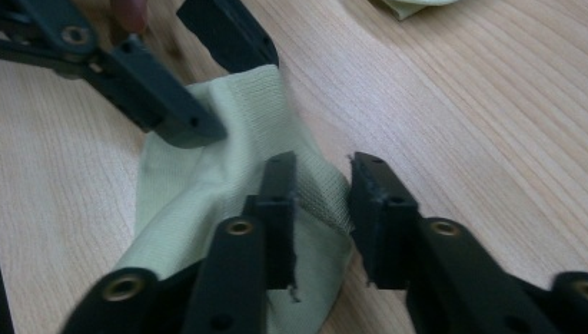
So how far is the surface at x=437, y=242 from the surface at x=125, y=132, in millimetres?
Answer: around 123 millimetres
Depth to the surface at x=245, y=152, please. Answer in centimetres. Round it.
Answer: around 9 centimetres
